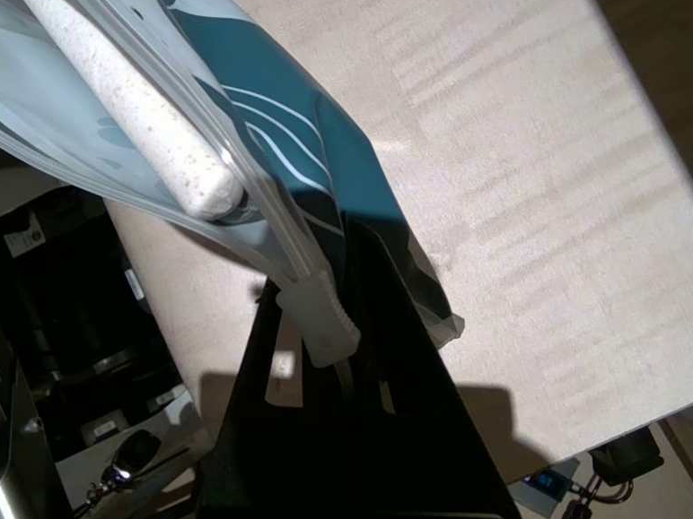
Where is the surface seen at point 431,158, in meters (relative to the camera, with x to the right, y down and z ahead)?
(0.031, -0.038, 0.222)

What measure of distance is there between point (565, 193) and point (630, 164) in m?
0.025

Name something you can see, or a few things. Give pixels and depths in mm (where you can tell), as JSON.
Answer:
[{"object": "white speckled stick", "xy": [123, 100]}, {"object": "worktop", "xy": [509, 197], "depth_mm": 222}, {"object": "printed bag", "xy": [276, 108], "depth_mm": 98}]

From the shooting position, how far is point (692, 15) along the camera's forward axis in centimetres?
22.6

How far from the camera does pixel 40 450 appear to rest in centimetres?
34.7

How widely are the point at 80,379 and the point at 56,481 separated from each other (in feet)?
1.414

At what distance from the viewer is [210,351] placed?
0.223 metres

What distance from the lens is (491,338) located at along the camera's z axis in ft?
0.723

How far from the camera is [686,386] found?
0.221m

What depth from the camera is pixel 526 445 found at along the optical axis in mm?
219

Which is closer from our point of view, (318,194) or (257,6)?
(318,194)

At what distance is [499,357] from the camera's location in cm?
22.0

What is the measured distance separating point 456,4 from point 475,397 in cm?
14.7

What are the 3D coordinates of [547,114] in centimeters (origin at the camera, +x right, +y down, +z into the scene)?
(7.3, -5.4, 22.4)

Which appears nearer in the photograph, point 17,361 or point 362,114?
point 362,114

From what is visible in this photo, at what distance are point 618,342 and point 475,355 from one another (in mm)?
51

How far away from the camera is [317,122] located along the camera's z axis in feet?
0.332
